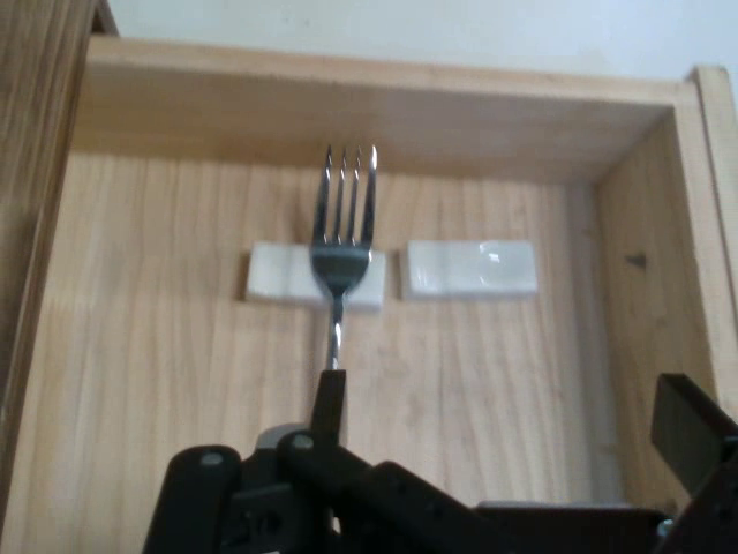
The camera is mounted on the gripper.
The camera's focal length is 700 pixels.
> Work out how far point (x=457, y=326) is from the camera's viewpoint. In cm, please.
39.5
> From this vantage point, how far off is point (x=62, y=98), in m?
0.296
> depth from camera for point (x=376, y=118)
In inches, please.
14.4
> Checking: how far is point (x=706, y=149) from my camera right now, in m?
0.349
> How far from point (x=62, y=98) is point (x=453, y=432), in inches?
9.8
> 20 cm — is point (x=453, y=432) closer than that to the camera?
no
